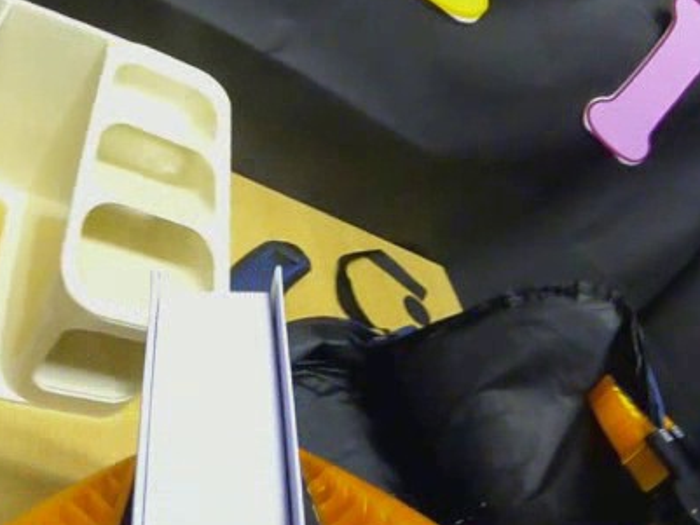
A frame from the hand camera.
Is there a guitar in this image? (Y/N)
N
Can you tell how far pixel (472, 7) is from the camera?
roughly 22.6 in
